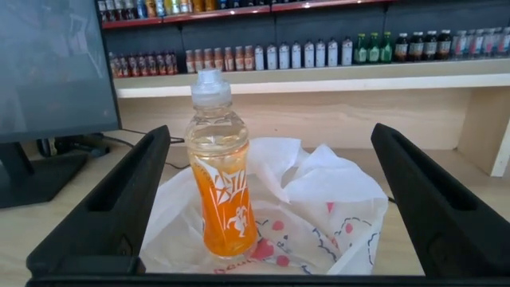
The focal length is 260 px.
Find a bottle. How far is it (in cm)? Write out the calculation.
Position in the image: (217, 131)
Edges: (191, 166), (245, 161)
Size in the image = √((245 - 191)² + (166 - 161)²) = 54 px
True size ≈ 5.0 cm
Distance = focal length · true size / size in the image = 260 · 5.0 / 54 = 24.1 cm
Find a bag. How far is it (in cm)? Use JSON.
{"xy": [319, 202], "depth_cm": 30.8}
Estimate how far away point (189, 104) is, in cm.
54.5
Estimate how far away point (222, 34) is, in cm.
180.9
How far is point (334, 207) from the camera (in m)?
0.31
